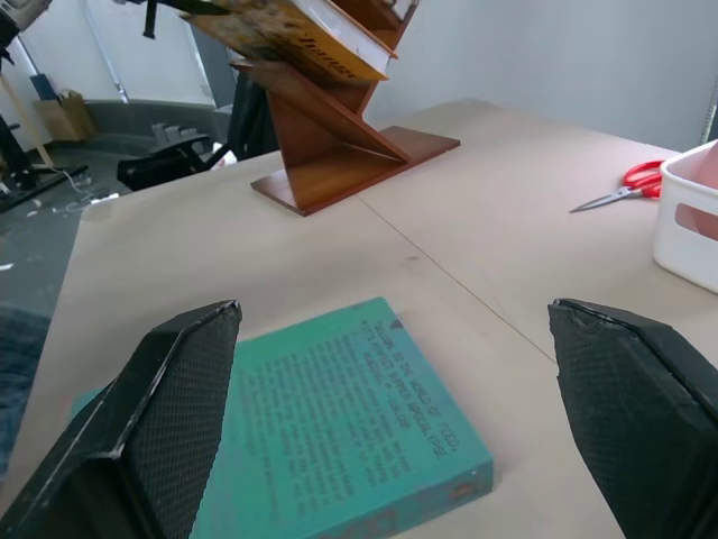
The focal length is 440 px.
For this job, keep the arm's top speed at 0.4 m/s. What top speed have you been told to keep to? 0.4 m/s
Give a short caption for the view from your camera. An open black gripper reaches toward a teal book-like item on a pale tabletop.
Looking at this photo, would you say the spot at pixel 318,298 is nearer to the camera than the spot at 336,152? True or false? true
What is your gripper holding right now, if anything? Nothing; the jaws are open.
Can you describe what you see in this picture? Two black gripper jaws are open over a pale table with a teal book-like item, a brown wooden stand holding a book, red-handled scissors and a white container, with a cluttered floor in the background.
